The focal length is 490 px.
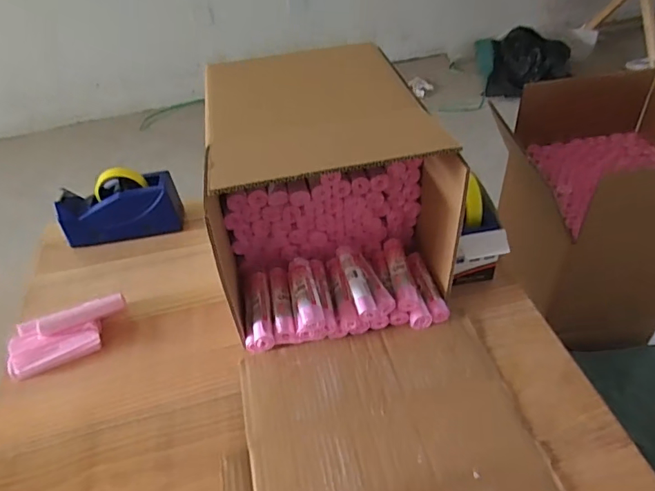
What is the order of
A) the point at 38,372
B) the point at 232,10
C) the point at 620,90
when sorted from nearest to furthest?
the point at 38,372 → the point at 620,90 → the point at 232,10

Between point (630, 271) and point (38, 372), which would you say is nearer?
point (38, 372)

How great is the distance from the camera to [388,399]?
0.612 metres

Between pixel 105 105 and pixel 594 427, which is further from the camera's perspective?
pixel 105 105

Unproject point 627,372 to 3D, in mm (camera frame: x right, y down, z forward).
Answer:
(579, 247, 945)

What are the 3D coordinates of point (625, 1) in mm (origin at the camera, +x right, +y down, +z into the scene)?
(1367, -1118, 2238)

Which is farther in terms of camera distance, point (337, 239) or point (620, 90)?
point (620, 90)

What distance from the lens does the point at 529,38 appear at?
2.315 meters

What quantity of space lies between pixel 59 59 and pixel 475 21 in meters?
1.968

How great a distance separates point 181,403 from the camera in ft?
2.074

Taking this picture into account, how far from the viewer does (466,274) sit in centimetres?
72.8

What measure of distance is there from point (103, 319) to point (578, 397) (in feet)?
2.222

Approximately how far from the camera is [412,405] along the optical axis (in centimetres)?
60.5

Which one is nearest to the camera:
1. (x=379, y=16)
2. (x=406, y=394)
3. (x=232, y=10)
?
(x=406, y=394)

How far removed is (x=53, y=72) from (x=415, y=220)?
2.078 m

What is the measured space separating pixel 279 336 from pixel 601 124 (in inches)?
31.44

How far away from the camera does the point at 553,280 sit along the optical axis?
2.839 feet

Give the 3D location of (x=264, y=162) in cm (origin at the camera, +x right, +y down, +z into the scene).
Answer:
(-7.1, -9.3, 54.3)

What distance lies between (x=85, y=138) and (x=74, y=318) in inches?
62.91

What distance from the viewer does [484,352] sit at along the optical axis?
660 millimetres

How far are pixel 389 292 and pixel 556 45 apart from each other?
6.787ft

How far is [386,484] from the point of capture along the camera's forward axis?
1.782 feet

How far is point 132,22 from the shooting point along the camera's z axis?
2.195 m
